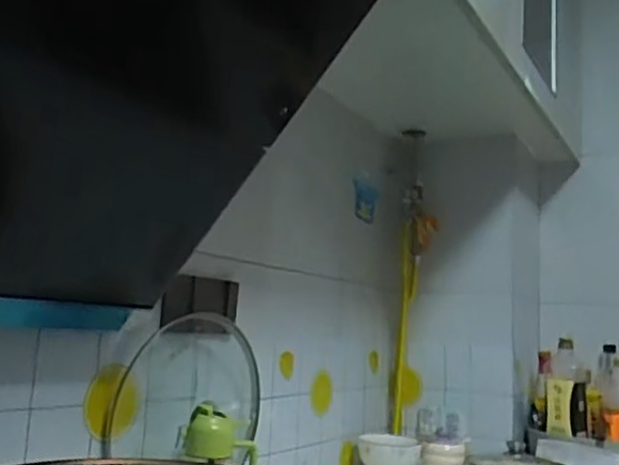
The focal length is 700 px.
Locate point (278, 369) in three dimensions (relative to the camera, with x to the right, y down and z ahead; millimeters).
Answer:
(-59, 256, 1321)

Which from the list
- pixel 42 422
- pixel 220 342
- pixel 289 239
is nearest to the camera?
pixel 42 422

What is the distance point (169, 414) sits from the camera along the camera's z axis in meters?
1.00

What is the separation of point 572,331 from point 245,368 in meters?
0.96

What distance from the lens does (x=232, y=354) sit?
114.3 cm

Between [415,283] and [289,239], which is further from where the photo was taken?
[415,283]

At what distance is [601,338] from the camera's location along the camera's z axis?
1798 mm

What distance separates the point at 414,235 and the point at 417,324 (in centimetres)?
21.1

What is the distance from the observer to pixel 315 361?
1436mm

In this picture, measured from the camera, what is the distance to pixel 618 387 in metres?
1.54

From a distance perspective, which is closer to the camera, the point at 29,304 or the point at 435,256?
the point at 29,304

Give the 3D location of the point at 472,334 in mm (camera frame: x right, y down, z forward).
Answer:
(378, 235, 1638)

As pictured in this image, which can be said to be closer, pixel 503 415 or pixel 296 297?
pixel 296 297

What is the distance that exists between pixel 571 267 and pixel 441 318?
43.9cm

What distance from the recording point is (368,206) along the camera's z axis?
1.58 metres

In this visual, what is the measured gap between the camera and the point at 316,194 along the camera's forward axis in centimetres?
137.4

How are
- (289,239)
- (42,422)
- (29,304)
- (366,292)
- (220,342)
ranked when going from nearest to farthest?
(29,304)
(42,422)
(220,342)
(289,239)
(366,292)

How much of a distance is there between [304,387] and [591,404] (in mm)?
736

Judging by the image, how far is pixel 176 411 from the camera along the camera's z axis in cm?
101.2

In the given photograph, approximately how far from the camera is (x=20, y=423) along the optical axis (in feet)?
2.62

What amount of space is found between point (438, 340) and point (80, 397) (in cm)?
95.3

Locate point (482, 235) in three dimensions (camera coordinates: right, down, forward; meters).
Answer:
(0.441, 0.008, 1.791)

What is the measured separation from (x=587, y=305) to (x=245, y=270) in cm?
102.8
